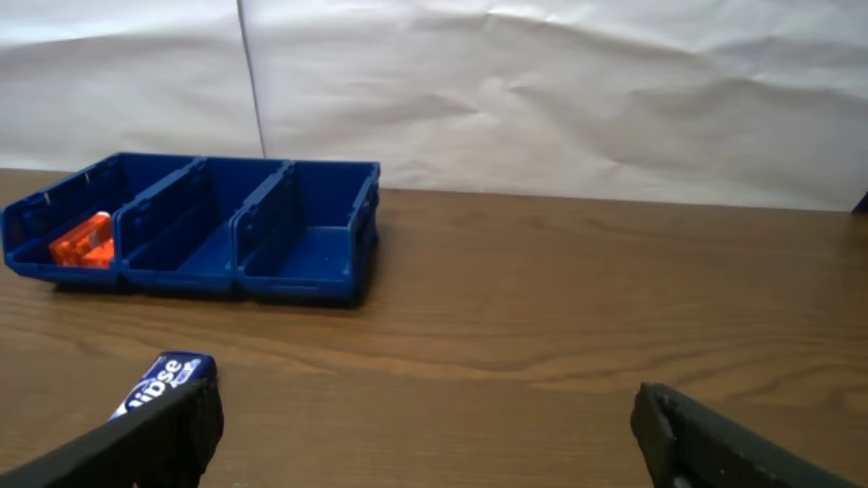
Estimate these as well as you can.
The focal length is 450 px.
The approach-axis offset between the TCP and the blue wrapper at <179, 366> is 14 centimeters.
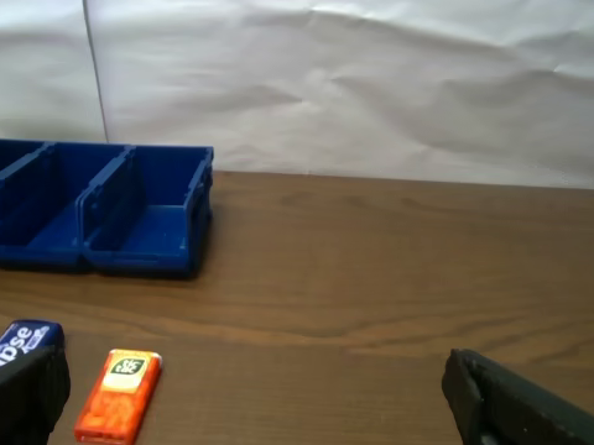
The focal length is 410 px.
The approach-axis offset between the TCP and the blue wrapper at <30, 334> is 14 centimeters.
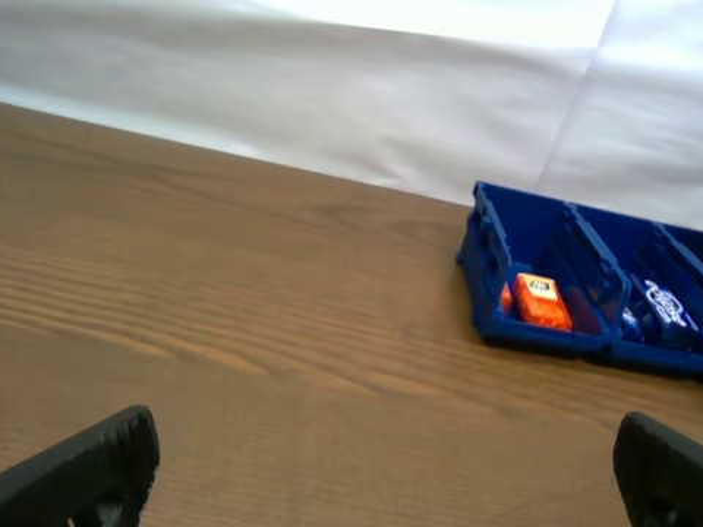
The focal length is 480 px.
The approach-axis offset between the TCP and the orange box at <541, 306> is 28 centimeters.
